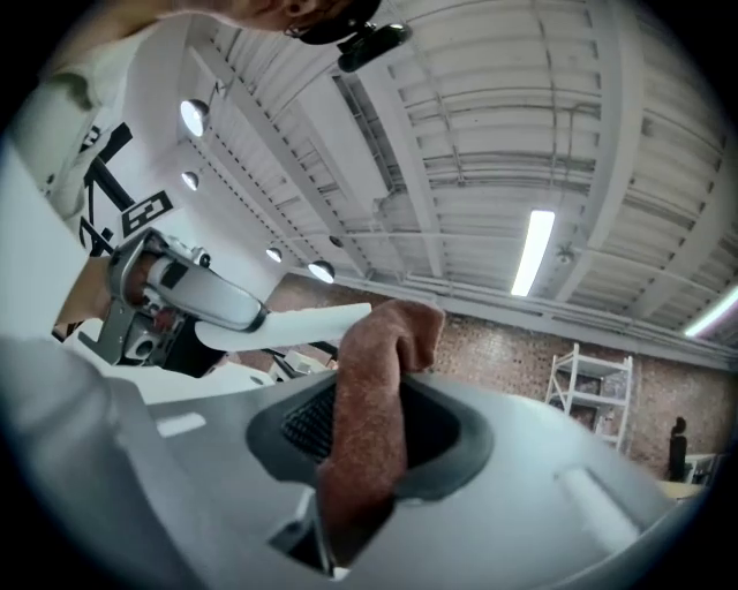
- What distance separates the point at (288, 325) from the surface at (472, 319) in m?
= 3.16
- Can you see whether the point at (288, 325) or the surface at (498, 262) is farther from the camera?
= surface at (498, 262)
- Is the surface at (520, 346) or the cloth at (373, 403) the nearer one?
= cloth at (373, 403)
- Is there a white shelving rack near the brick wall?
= Yes, a white shelving rack stands by the brick wall.
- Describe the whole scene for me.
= A fisheye view looks across a large indoor room with a white beamed ceiling, hanging lamps and a brick wall at the back. In the foreground, a reddish-brown, fuzzy, soft-looking item rises in front of a pale surface with a dark opening. On the left, a person's arm is next to a grey and black handheld device with a long white finger reaching toward the item.
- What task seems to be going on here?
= Someone seems to be using hand-held grippers to handle a reddish-brown, fuzzy, soft item.
